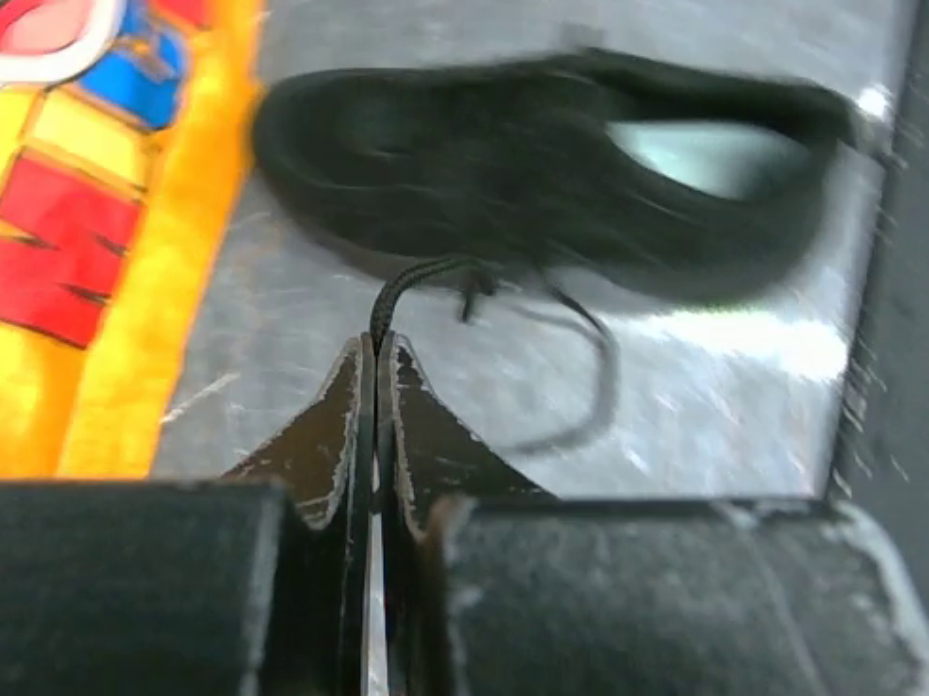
Operator: Tell me the width of the shoe at pixel (478, 183) in the real world.
Robot: approximately 9.6 centimetres
Operator: Quick question, how long is the shoe at pixel (478, 183)?
Robot: approximately 24.3 centimetres
Operator: From where this photo was taken, how far away is the shoe at pixel (478, 183)?
Robot: approximately 32.0 centimetres
